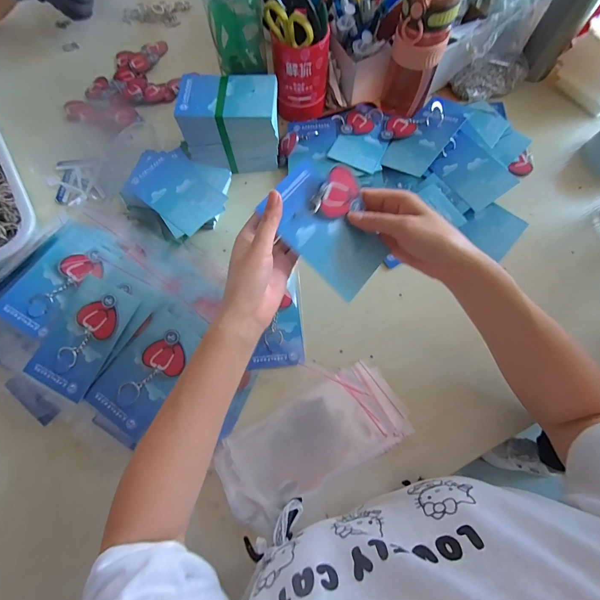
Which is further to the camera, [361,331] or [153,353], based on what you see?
[361,331]

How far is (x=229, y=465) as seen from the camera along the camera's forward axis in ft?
1.194

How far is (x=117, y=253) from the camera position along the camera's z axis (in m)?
0.408

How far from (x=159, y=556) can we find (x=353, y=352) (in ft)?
0.943

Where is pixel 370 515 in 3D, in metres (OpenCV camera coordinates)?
(0.063, 0.195, 0.280)

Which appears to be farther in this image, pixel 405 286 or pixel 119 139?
pixel 119 139

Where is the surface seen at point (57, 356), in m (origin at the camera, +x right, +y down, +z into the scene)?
(-0.284, 0.066, 0.358)

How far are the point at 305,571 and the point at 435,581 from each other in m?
0.092

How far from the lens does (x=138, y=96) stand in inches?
22.92

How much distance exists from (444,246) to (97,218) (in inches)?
16.93

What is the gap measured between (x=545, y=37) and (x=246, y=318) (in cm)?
71.9

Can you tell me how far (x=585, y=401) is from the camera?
31.0 centimetres

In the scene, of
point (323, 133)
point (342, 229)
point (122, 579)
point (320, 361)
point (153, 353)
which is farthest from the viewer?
point (323, 133)

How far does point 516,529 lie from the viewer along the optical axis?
0.722 ft

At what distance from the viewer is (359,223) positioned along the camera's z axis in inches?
12.78

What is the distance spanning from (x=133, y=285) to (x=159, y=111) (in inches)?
14.99

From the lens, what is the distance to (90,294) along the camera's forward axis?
0.380 m

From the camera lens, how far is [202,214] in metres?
0.433

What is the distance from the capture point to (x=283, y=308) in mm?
433

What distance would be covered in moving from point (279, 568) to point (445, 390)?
27.6 cm

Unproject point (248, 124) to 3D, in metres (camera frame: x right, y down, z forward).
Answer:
(-0.073, -0.246, 0.438)

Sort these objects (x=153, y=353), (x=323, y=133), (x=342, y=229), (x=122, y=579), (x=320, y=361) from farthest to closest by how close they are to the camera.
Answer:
1. (x=323, y=133)
2. (x=320, y=361)
3. (x=153, y=353)
4. (x=342, y=229)
5. (x=122, y=579)

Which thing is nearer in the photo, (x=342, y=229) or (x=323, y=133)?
(x=342, y=229)
